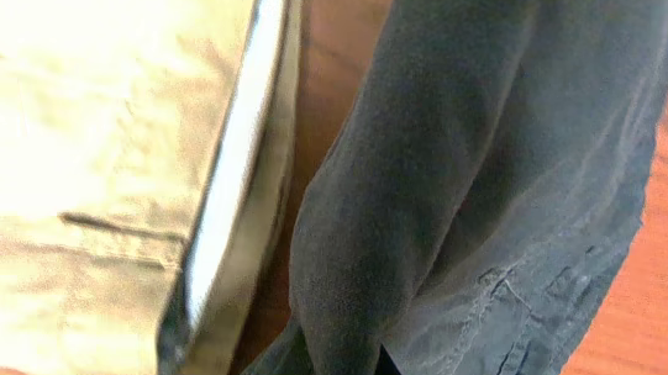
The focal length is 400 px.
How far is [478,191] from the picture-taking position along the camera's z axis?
20.7 cm

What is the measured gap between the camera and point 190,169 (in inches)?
6.61

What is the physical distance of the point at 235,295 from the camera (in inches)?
7.69

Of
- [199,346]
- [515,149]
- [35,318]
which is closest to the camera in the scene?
[35,318]

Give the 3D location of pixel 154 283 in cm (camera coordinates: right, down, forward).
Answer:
(-7.3, 3.9, 16.2)

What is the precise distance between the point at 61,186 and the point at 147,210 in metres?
0.034

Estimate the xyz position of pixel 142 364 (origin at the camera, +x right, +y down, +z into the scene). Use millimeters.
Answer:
(-80, 74, 164)

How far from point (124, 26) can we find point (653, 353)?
1.161 feet

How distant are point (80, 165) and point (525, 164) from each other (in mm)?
210

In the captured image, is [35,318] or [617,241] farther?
[617,241]

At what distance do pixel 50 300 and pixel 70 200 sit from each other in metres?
0.040

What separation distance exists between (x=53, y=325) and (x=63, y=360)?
17mm

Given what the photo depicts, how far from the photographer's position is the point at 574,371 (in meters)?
0.242

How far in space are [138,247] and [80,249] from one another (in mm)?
22

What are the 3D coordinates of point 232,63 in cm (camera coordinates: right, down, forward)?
(-4.3, -5.2, 17.1)

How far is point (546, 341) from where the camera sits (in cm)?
23.9

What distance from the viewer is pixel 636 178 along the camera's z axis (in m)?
0.264

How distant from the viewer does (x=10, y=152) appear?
158mm

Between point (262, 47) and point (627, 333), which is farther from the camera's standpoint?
point (627, 333)

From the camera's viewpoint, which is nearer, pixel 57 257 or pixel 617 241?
pixel 57 257

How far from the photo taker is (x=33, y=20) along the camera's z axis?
0.535ft

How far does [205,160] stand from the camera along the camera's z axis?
0.169 m

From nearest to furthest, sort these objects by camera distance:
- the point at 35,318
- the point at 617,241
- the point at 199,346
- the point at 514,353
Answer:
the point at 35,318 → the point at 199,346 → the point at 514,353 → the point at 617,241
